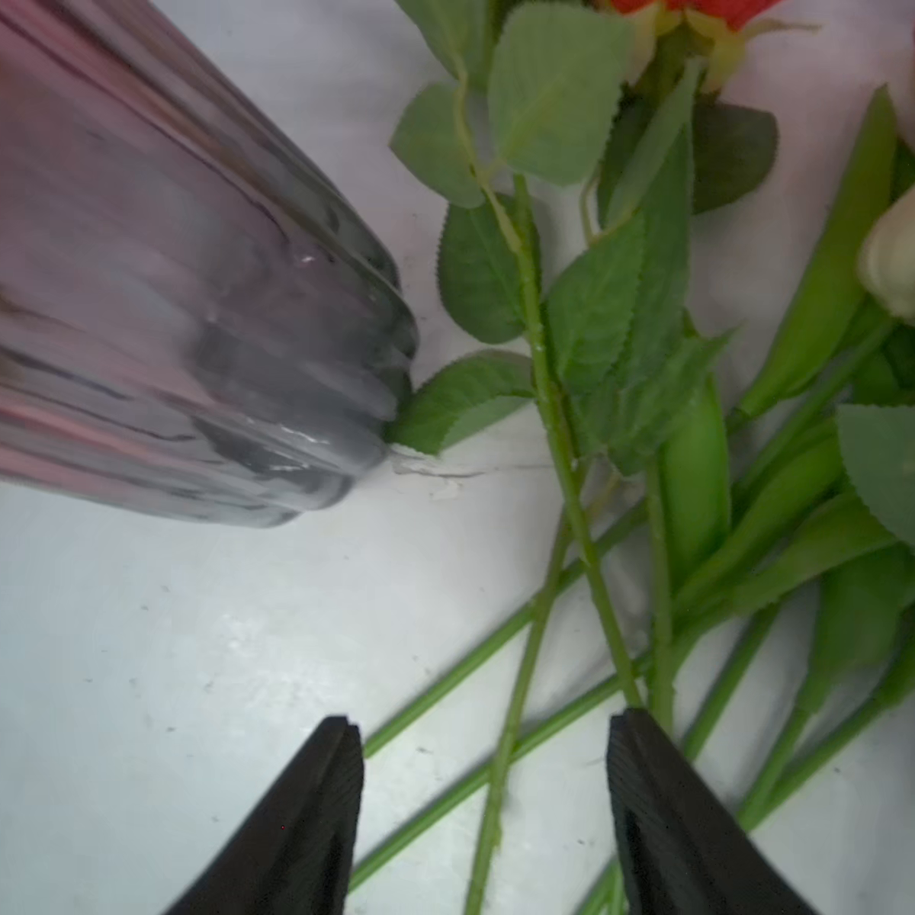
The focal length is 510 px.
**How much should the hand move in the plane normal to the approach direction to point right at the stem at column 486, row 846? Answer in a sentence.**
The alignment correction needed for the stem at column 486, row 846 in the end effector's frame is 0.1 cm to the right and 9.1 cm down.

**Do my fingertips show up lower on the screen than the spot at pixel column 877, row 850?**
No.

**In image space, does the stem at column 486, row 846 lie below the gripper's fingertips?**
Yes.

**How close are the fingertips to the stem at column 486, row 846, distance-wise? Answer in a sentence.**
The distance from the fingertips to the stem at column 486, row 846 is 9.6 cm.

